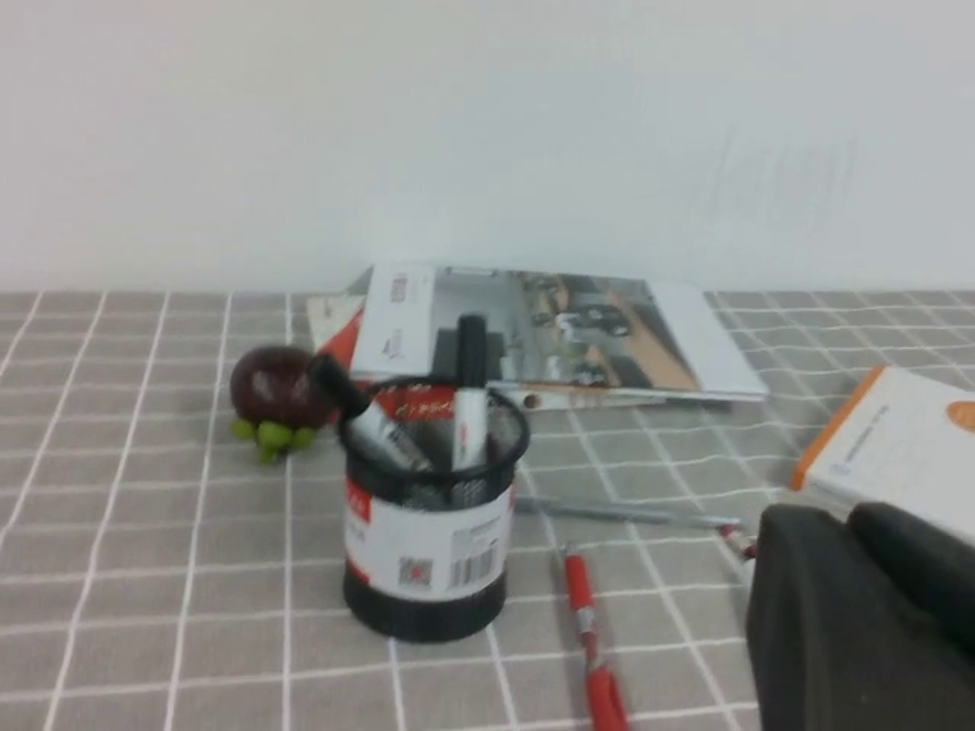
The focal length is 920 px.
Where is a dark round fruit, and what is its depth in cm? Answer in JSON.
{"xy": [271, 389], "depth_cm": 55.5}
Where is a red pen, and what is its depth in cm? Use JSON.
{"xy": [604, 696], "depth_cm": 40.6}
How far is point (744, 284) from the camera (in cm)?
84.5
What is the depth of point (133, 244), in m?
0.75
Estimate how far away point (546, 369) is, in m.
0.64
